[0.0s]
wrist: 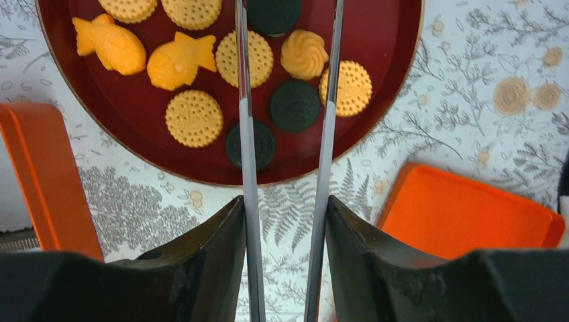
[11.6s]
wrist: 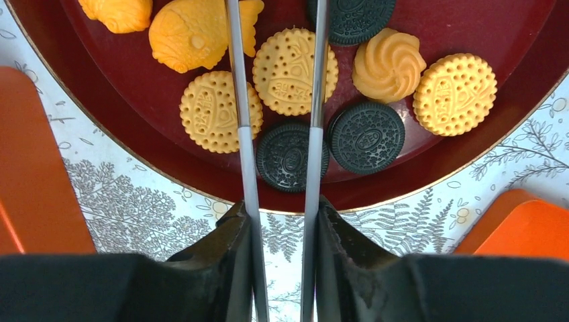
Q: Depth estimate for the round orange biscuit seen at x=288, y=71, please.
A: 6.3in
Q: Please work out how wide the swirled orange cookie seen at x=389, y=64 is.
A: 1.5in
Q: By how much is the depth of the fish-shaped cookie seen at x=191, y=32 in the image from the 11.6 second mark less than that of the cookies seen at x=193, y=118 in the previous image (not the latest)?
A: 4.0in
